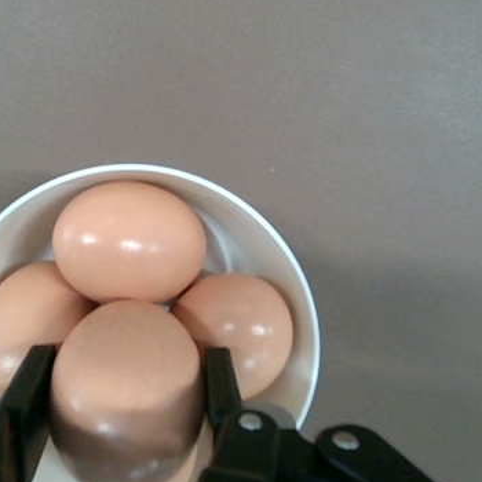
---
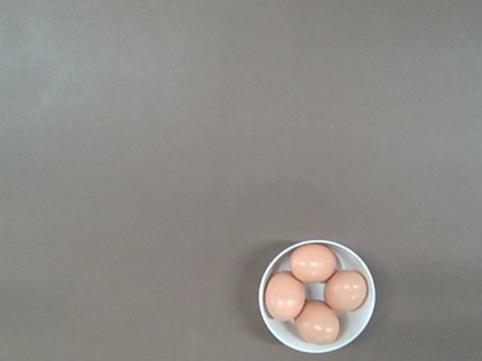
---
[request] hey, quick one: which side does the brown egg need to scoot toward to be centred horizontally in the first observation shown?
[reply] Right
